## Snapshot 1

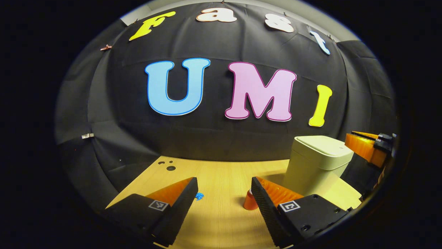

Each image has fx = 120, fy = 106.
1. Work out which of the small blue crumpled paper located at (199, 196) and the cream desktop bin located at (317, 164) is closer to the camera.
the cream desktop bin
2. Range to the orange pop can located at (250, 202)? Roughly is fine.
0.29 m
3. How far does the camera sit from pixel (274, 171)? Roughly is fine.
0.56 m
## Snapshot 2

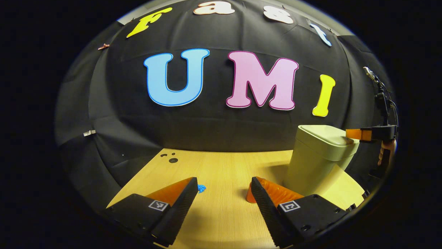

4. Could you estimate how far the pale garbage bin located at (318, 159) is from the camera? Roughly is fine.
0.21 m
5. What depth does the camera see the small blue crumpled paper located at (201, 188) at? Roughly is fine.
0.38 m
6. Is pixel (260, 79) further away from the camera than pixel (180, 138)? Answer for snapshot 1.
no
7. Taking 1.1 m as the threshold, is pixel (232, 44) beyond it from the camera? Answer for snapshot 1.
no
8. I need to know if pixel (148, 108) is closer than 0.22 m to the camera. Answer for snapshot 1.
no
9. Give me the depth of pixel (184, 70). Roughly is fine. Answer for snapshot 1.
0.48 m
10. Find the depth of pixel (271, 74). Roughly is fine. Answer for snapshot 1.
0.50 m
